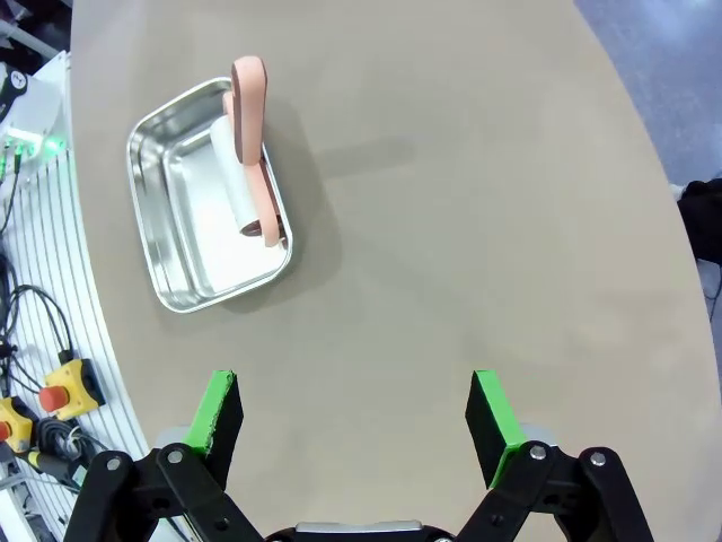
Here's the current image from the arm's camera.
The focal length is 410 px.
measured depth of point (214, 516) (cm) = 7
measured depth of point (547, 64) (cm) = 33
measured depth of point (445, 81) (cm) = 35
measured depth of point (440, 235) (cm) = 34
